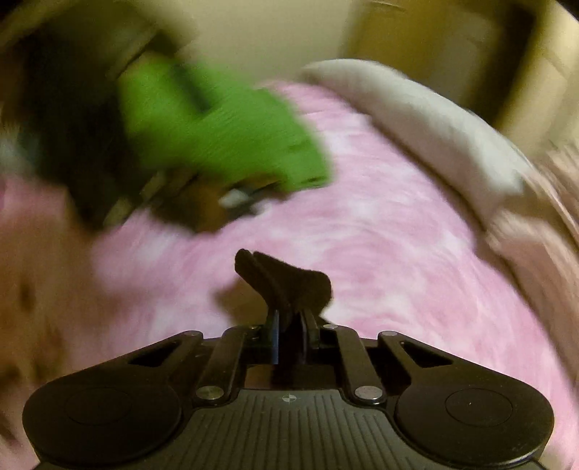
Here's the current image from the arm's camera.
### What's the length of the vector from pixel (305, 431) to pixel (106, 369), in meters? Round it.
Just about 0.06 m.

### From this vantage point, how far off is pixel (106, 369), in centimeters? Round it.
Estimated at 6 cm.

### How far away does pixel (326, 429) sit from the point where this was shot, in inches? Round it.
The depth is 2 in.

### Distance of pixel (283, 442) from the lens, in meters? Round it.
Approximately 0.04 m.

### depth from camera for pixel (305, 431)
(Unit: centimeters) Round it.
Close to 5 cm.

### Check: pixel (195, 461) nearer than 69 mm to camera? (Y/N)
Y

